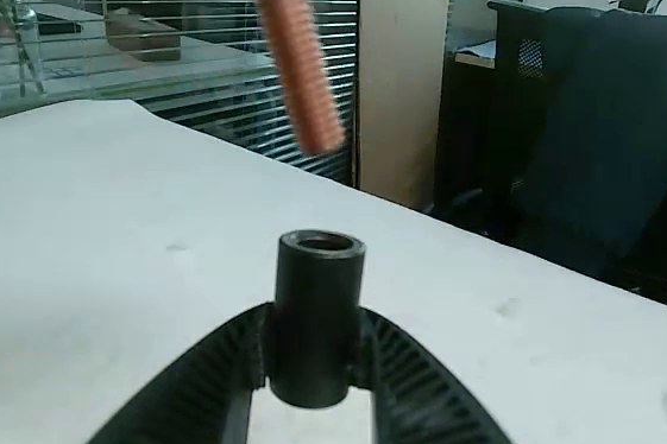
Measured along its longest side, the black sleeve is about 4.1 centimetres.
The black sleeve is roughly 2.2 centimetres across.
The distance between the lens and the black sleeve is 11.8 centimetres.
